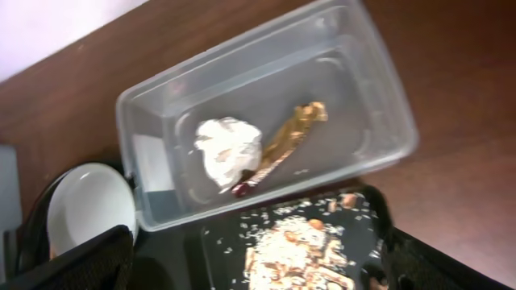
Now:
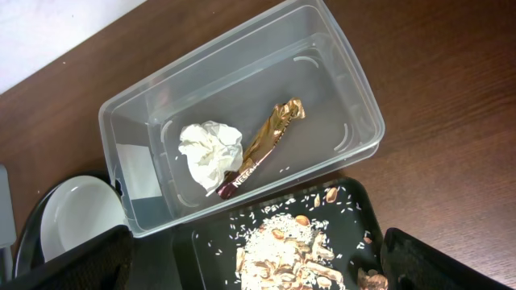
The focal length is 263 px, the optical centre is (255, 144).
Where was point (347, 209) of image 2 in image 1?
[363, 216]
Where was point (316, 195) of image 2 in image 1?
[332, 200]
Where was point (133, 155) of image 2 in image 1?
[147, 146]
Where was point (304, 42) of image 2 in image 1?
[330, 43]
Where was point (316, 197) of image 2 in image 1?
[332, 202]
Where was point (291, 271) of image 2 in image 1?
[301, 275]
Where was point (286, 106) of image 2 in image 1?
[307, 108]
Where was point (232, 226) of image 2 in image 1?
[243, 225]
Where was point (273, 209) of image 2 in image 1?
[287, 210]
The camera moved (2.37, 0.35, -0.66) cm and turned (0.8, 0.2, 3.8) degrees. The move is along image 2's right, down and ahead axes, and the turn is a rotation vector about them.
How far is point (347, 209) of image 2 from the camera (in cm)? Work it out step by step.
In image 1: (363, 216)
Lens distortion: small
Without the rotation = (363, 216) rotated by (-0.8, -0.2, -3.8) degrees = (367, 213)
Disparity in x = 367 - 347 = 20 px
Pixels from centre = 367 - 255 = 112 px
Depth = (focal length * move right - pixels from centre * move ahead) / disparity = (263 * 2.37 - 112 * (-0.66)) / 20 = (623.31 - (-73.92)) / 20 = 697.23 / 20 = 34.9 cm
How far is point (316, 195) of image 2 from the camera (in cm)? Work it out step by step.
In image 1: (332, 200)
Lens distortion: small
Without the rotation = (332, 200) rotated by (-0.8, -0.2, -3.8) degrees = (335, 199)
Disparity in x = 335 - 316 = 19 px
Pixels from centre = 335 - 255 = 80 px
Depth = (focal length * move right - pixels from centre * move ahead) / disparity = (263 * 2.37 - 80 * (-0.66)) / 19 = (623.31 - (-52.8)) / 19 = 676.11 / 19 = 35.6 cm
